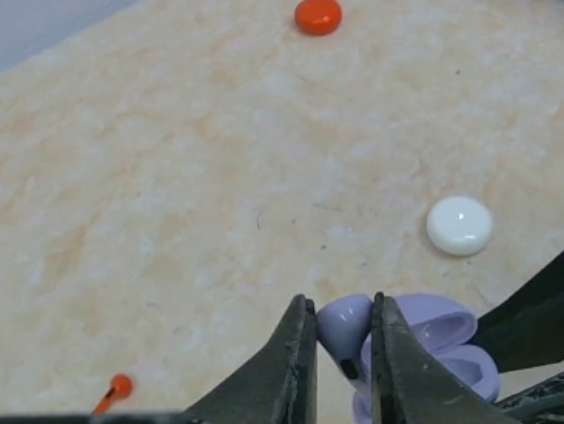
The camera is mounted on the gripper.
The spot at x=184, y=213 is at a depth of 19.5 in.
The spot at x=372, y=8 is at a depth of 25.5 in.
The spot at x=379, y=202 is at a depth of 18.8 in.
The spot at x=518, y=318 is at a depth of 7.6 in.
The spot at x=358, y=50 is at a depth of 23.8 in.
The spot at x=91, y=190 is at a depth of 20.6 in.
